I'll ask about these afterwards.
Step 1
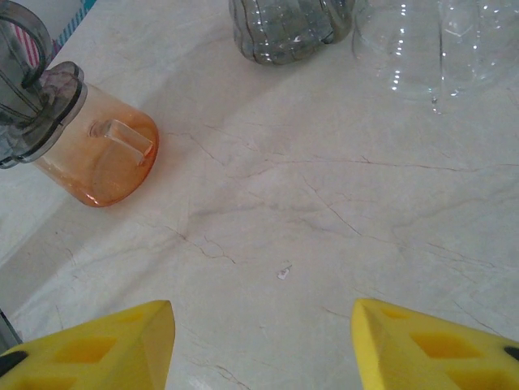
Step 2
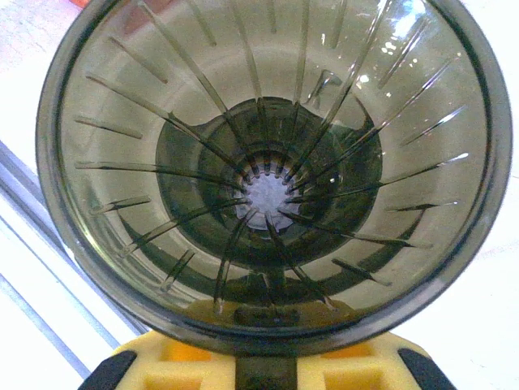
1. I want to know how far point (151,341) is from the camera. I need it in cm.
The range from the camera to point (151,341) is 6.7 cm.
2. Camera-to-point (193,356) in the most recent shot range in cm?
The range from the camera to point (193,356) in the most recent shot is 6.5 cm.
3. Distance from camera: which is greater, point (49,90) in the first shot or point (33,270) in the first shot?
Out of point (49,90) in the first shot and point (33,270) in the first shot, the one further from the camera is point (33,270) in the first shot.
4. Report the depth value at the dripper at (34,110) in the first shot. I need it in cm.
The distance from the camera to the dripper at (34,110) in the first shot is 22.7 cm.
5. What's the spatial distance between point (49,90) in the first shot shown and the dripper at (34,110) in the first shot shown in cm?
Taking depth into account, point (49,90) in the first shot shown and the dripper at (34,110) in the first shot shown are 2.3 cm apart.
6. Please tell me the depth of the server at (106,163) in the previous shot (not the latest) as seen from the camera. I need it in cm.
The camera sees the server at (106,163) in the previous shot (not the latest) at a depth of 25.5 cm.
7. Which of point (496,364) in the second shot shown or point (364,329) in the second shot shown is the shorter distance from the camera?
When point (496,364) in the second shot shown and point (364,329) in the second shot shown are compared by distance to the camera, the closer is point (364,329) in the second shot shown.
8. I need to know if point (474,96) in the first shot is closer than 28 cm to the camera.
Yes
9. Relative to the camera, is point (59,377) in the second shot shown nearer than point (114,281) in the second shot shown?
No
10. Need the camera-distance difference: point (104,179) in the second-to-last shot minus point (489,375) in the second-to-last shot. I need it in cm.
From the viewpoint, point (104,179) in the second-to-last shot is farther than point (489,375) in the second-to-last shot by approximately 20.5 cm.
